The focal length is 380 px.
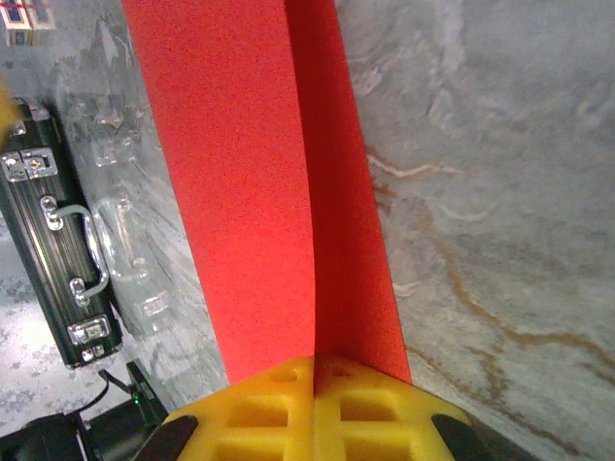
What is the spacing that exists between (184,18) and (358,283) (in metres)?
0.09

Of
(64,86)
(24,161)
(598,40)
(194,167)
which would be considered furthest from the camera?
(24,161)

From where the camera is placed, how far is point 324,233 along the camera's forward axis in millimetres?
80

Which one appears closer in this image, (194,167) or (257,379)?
(257,379)

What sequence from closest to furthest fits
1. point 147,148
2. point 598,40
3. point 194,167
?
point 598,40, point 194,167, point 147,148

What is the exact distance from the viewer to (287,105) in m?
0.08

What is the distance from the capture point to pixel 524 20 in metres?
0.04

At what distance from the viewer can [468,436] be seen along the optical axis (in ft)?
0.19

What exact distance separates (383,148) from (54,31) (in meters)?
0.30

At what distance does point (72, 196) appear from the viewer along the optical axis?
390 millimetres

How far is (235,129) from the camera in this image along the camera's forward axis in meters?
0.10

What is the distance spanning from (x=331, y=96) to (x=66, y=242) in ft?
1.39

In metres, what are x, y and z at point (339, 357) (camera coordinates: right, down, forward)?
(0.007, 0.029, 0.087)

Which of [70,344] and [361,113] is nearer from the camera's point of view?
[361,113]

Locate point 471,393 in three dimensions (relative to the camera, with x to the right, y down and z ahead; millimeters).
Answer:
(27, 27, 62)

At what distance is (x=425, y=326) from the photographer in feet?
0.22

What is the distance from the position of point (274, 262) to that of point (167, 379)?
0.27 metres

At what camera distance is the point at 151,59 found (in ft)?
0.43

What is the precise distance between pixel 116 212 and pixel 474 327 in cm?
27.7

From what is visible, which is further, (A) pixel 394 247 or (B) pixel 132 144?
(B) pixel 132 144

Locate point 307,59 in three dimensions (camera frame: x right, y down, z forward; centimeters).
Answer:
(0.0, -3.1, 6.9)

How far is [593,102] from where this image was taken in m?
0.04

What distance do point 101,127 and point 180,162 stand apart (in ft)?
0.43
